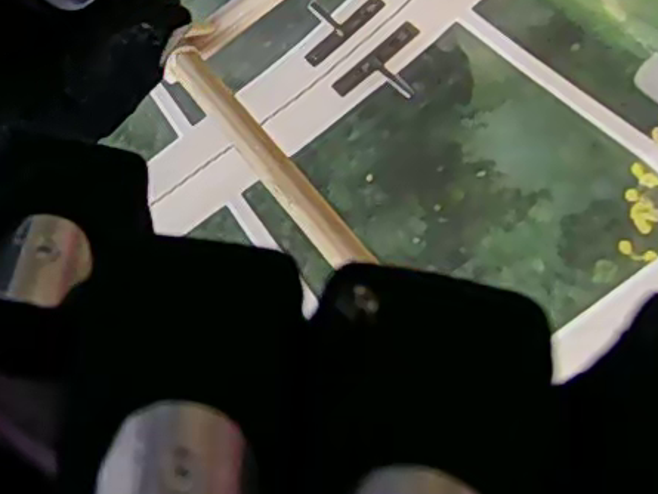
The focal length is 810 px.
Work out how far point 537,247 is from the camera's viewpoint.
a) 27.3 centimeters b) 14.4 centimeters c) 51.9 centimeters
c

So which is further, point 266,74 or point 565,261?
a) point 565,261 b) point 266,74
b

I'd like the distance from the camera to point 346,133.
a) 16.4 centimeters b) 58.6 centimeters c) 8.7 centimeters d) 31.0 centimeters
b

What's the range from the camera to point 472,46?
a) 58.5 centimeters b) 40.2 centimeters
a

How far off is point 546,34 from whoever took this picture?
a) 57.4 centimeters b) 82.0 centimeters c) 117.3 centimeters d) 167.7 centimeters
a

